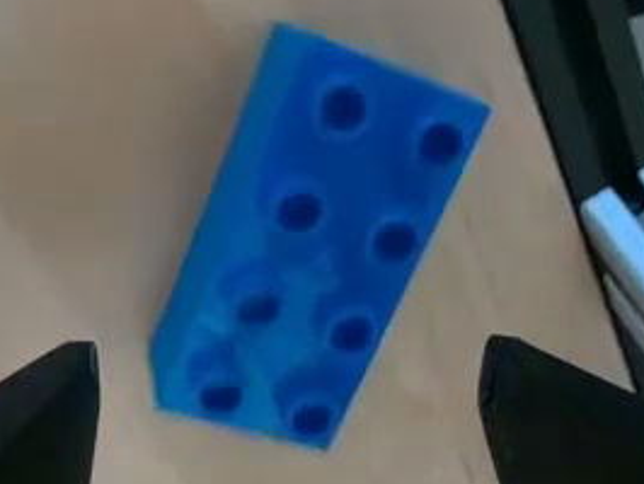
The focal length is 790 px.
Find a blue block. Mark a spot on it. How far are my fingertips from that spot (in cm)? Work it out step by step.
Where the fingertips would meet: at (289, 386), depth ≈ 11.0 cm
Blue block: at (352, 141), depth ≈ 12.4 cm
Forward = object depth − fingertip depth = 12.4 − 11.0 = 1.4 cm
Right of the fingertips ≈ 1.1 cm
Down from the fingertips ≈ -3.6 cm
Total distance = √(forward² + right² + down²) = √(1.4² + 1.1² + (-3.6)²) = 4.0 cm
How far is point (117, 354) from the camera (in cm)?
14.6
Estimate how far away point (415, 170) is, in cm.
12.7
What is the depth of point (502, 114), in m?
0.142
